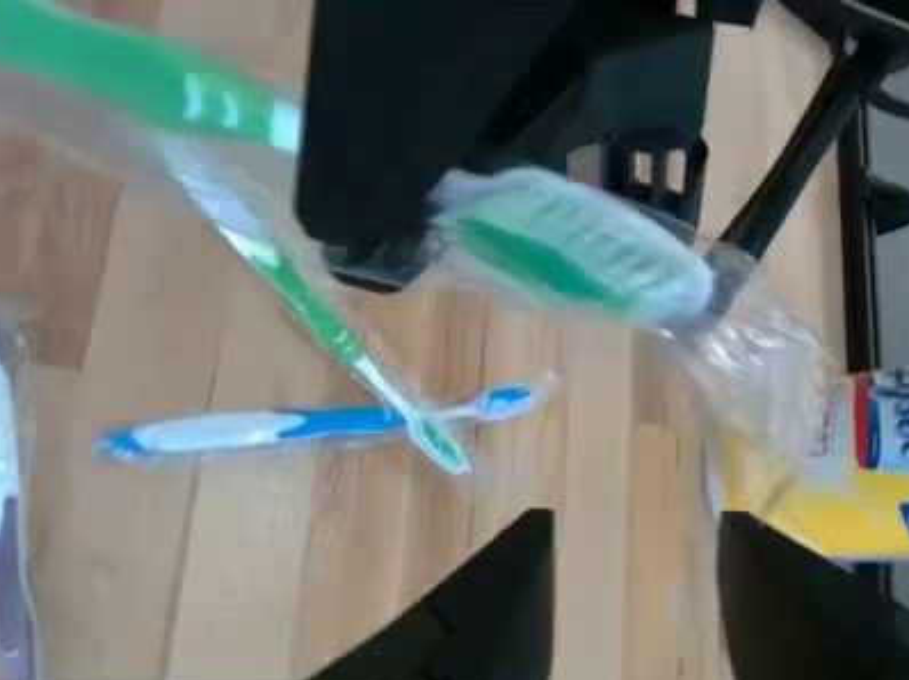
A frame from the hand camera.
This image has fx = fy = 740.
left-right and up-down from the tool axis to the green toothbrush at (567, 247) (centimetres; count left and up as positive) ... [1.0, 4.4]
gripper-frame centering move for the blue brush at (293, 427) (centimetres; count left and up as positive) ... [12.1, -5.5]
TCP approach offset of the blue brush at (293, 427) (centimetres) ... 18.2
